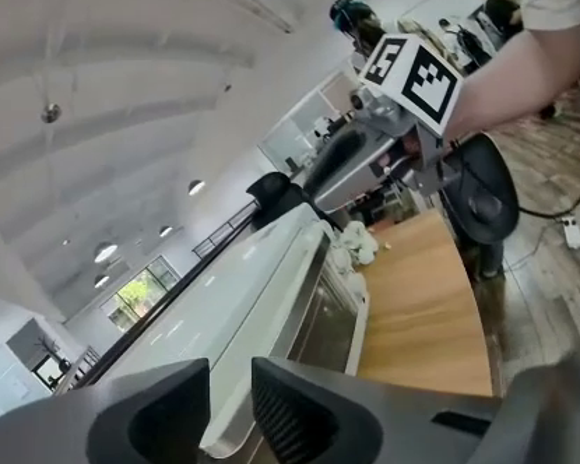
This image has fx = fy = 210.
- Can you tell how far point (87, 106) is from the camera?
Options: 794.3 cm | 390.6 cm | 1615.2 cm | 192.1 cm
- 192.1 cm
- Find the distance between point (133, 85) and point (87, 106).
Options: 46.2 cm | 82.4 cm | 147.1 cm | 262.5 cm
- 82.4 cm
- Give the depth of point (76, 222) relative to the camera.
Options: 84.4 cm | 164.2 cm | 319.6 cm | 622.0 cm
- 319.6 cm
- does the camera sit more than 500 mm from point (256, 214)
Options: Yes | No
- Yes
